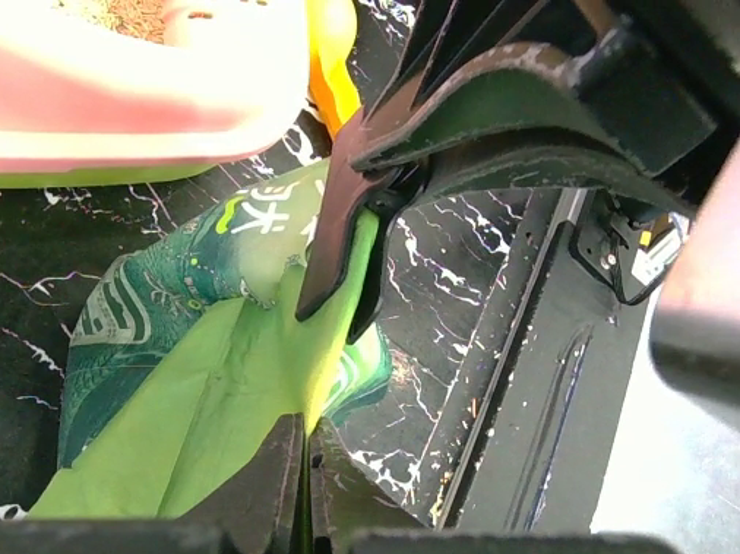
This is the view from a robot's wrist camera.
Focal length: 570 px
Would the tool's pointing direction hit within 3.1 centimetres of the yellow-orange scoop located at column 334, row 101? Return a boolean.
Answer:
False
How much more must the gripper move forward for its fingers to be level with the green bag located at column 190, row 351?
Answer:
3.9 centimetres
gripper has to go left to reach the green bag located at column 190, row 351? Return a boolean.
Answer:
True
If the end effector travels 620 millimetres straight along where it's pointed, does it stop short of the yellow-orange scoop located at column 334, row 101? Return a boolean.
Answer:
False
